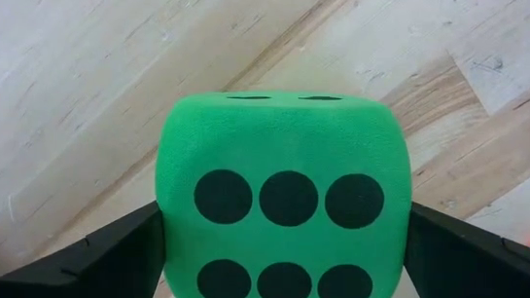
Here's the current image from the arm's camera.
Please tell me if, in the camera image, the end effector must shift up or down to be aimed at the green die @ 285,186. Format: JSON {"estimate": "up"}
